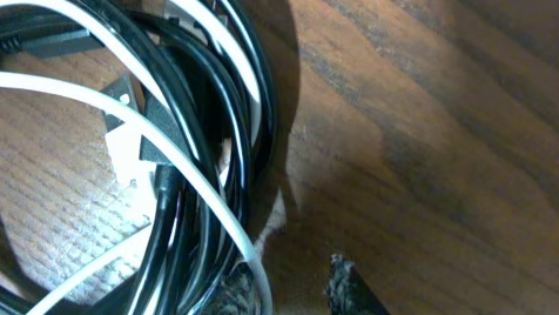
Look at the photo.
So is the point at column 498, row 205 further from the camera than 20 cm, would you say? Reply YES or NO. NO
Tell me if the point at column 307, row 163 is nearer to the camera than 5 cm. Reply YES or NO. NO
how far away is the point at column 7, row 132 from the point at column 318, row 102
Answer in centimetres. roughly 9.0 cm
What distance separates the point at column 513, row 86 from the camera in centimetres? roughly 9.9 cm
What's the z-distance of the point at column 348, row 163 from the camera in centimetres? roughly 10.3 cm
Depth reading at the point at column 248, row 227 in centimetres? roughly 10.6 cm
